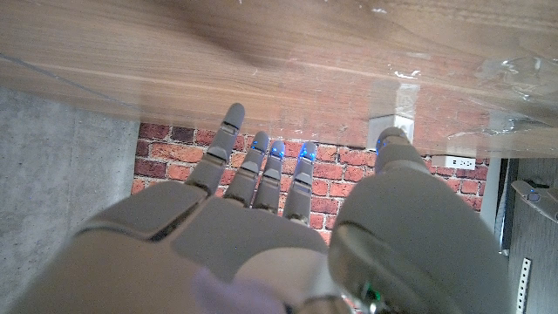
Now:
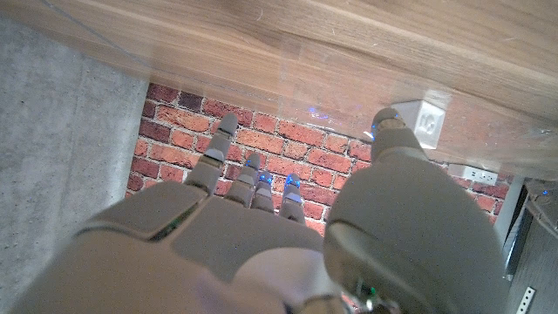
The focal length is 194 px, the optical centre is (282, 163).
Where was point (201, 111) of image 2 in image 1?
[194, 142]
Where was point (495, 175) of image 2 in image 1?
[473, 160]
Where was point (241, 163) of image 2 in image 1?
hidden
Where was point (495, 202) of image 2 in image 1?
[478, 184]
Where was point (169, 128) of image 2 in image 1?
[164, 164]
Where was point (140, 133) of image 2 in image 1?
[136, 173]
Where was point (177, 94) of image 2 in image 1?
[169, 130]
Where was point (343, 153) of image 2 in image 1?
[335, 161]
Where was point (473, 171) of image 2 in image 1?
[454, 159]
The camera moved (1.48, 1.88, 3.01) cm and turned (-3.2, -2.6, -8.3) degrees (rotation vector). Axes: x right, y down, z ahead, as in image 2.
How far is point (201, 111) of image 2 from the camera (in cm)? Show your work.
Same point in image 1: (194, 142)
Lens distortion: small
Corrected for the turn = (194, 142) rotated by (3.2, 2.6, 8.3) degrees = (208, 120)
Disparity in y = 120 − 111 = 9 px, too small to triangulate
Depth ≈ 75.1 cm
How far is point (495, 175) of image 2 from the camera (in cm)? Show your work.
Same point in image 1: (473, 160)
Lens distortion: small
Corrected for the turn = (473, 160) rotated by (3.2, 2.6, 8.3) degrees = (490, 178)
Disparity in x = 490 − 495 = -5 px, too small to triangulate
Depth ≈ 74.6 cm
